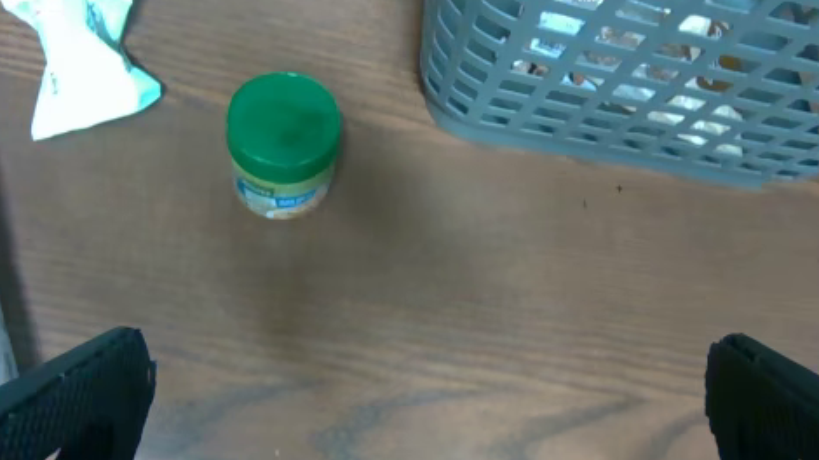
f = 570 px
Prompt: Measure the gap from the fingertips to the green-lidded jar.
Response: 0.258 m

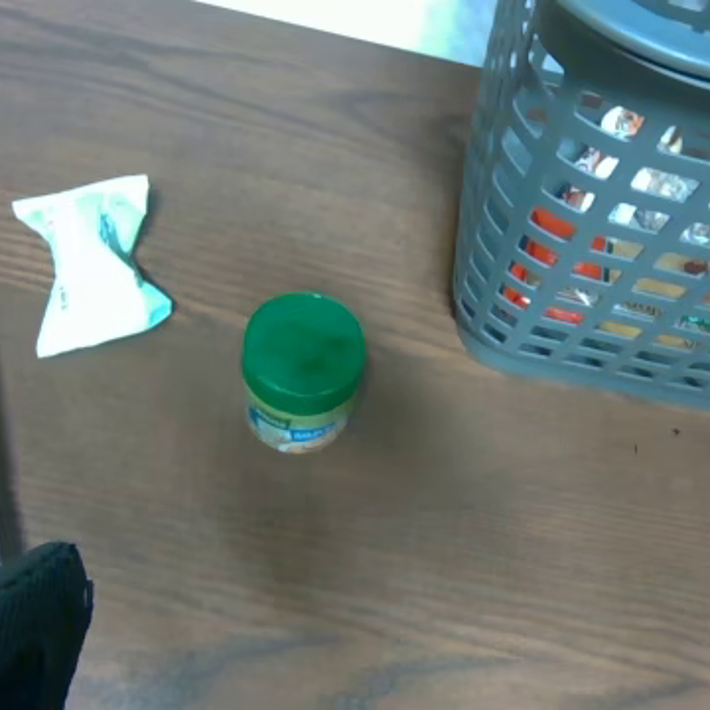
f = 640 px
Prompt: Measure the gap from the fingertips to the green-lidded jar.
Response: 0.258 m

